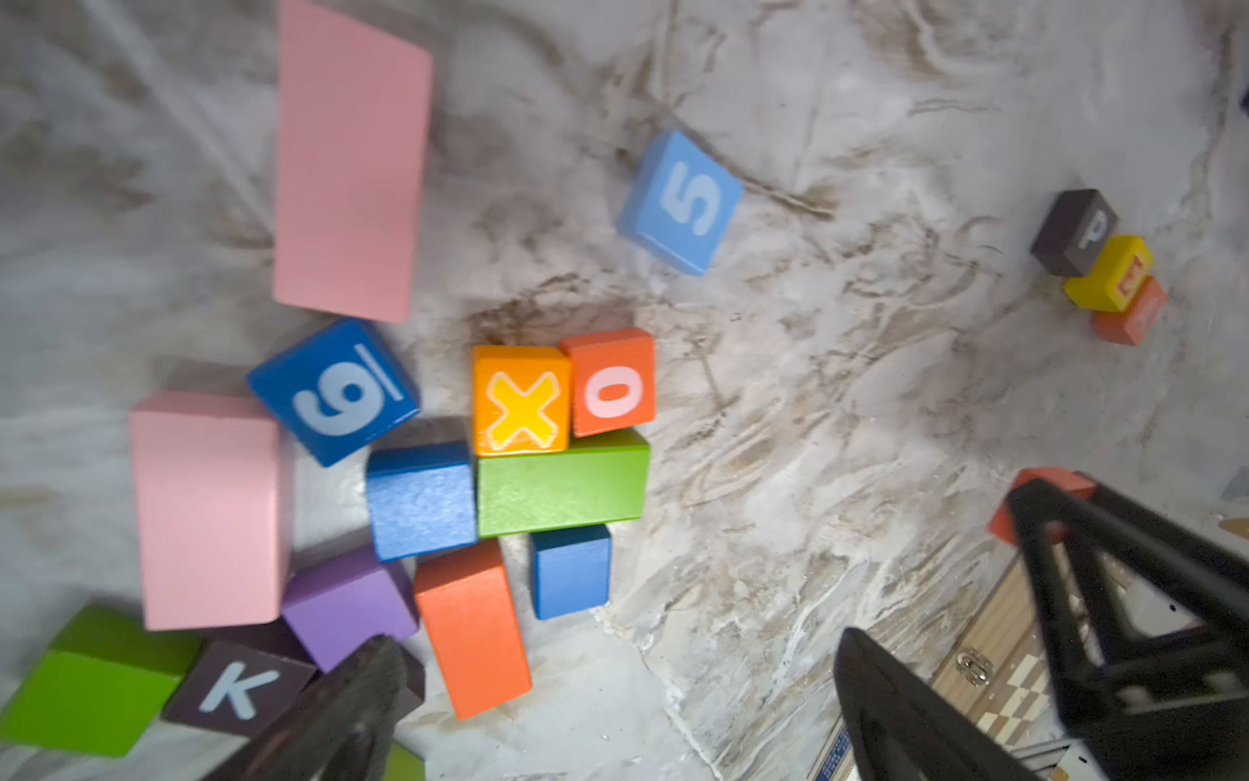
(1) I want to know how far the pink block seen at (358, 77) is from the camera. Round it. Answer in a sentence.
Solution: The depth is 10 centimeters.
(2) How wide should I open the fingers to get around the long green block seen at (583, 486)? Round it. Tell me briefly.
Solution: Looks like 3 centimeters.
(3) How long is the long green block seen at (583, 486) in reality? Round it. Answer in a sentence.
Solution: I'd put the long green block seen at (583, 486) at 6 centimeters.
